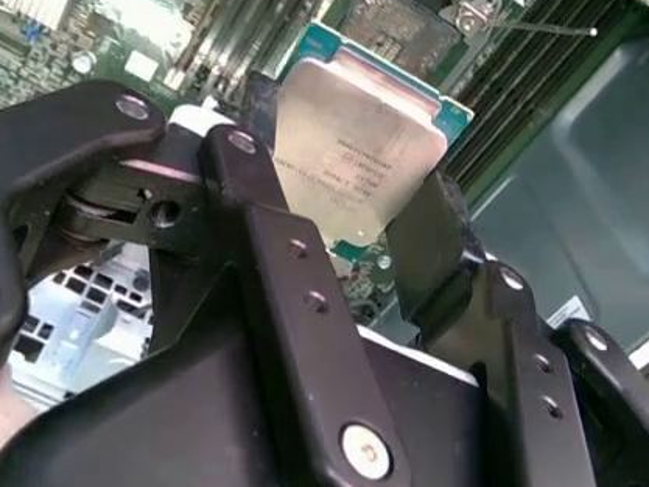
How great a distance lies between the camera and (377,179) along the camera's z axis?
15.0cm

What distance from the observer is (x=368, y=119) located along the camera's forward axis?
0.141 m

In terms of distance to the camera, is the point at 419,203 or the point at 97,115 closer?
the point at 97,115

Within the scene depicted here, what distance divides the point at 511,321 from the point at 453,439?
0.093 ft

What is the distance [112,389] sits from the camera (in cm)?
6.3

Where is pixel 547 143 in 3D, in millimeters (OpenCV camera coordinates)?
(109, -49, 306)

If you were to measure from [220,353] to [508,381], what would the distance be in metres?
0.042

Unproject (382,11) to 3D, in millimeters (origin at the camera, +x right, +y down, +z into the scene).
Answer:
(26, -106, 275)

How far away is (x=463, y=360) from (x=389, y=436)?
4.4 centimetres

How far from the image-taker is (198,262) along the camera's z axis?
101 mm

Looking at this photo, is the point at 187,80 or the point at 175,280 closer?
the point at 175,280

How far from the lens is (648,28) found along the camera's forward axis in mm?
278

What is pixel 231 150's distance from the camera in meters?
0.105

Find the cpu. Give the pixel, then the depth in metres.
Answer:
(360,147), 0.145 metres

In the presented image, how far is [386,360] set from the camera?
0.290 feet

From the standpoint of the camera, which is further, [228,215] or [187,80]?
[187,80]

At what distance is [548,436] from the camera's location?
0.267ft
